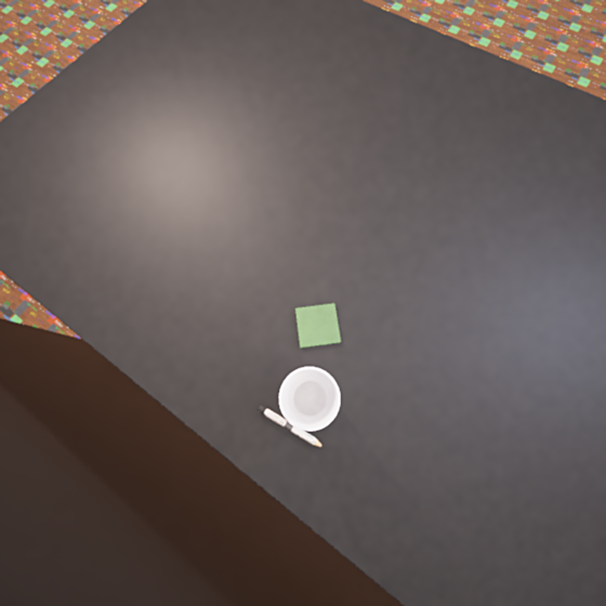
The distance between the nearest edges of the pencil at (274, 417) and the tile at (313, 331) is 122 mm.
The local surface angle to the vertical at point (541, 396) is 90 deg.
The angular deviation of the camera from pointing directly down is 17 deg.
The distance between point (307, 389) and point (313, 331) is 104 mm.
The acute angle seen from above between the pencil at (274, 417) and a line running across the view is 29 deg.
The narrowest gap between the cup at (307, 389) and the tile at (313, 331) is 57 mm.
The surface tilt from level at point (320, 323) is 0 deg.
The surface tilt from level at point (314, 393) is 0 deg.
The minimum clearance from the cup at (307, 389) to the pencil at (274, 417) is 19 mm.
